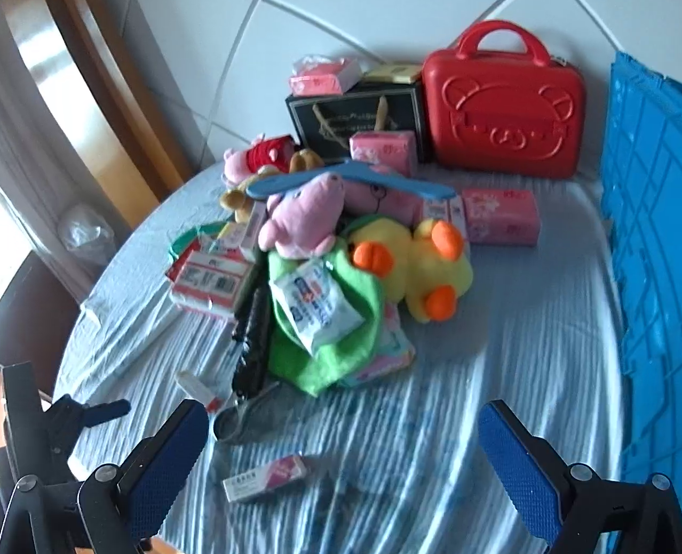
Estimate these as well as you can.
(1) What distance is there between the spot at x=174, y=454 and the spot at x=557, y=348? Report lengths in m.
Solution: 0.409 meters
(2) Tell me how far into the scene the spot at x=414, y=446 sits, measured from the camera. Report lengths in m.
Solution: 0.316 meters
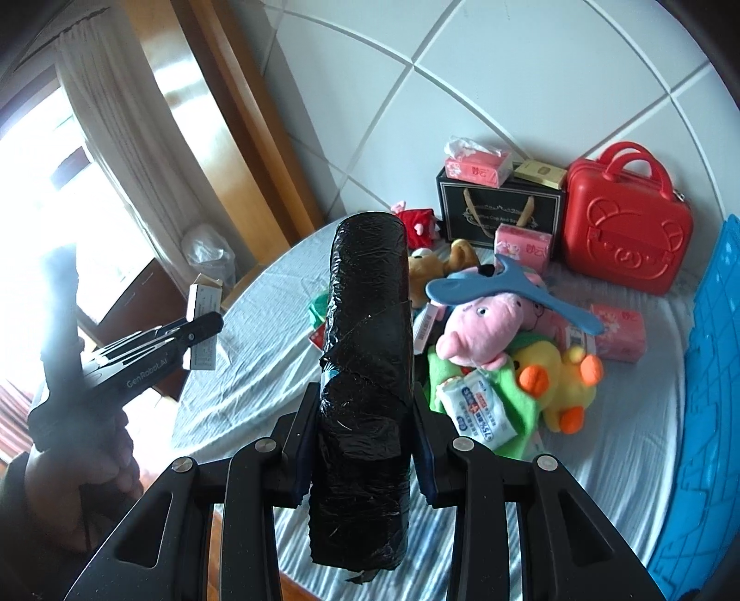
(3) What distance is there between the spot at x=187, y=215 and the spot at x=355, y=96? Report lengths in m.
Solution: 1.221 meters
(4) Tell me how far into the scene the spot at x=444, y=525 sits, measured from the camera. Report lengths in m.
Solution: 0.311 meters
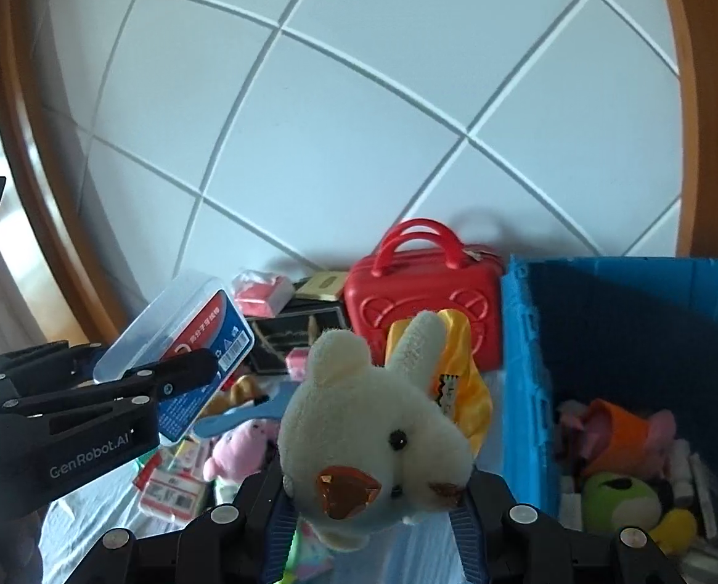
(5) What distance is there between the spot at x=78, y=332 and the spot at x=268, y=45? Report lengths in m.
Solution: 0.970 meters
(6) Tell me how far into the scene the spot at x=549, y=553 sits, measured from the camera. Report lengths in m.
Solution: 0.056 meters
